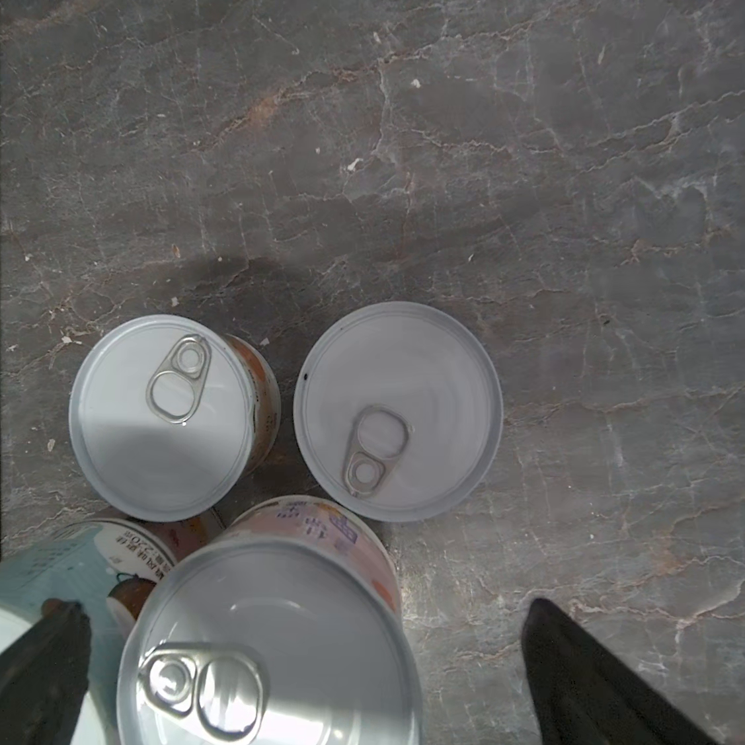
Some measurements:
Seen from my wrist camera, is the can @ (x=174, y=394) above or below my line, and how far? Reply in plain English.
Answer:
Around 0.4 centimeters up, I think.
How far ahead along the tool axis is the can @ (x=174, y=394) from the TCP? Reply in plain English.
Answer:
9.1 centimeters along the approach axis.
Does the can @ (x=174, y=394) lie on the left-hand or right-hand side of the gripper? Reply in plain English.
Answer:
Left for the can @ (x=174, y=394).
